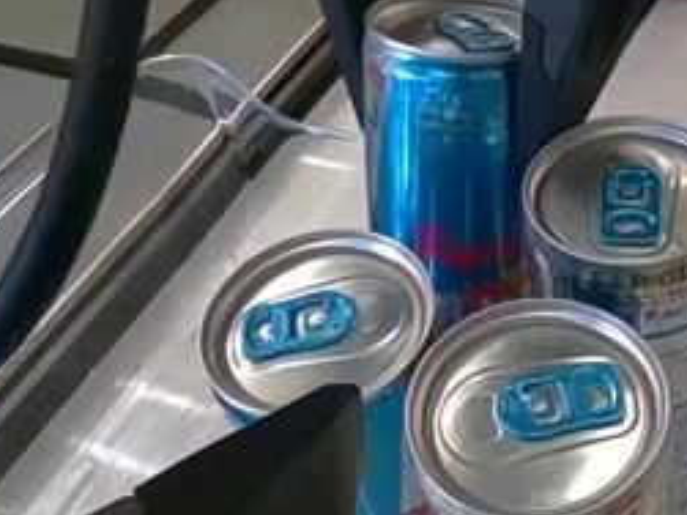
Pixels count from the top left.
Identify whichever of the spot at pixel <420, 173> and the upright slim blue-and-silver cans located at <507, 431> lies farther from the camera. Farther: the spot at pixel <420, 173>
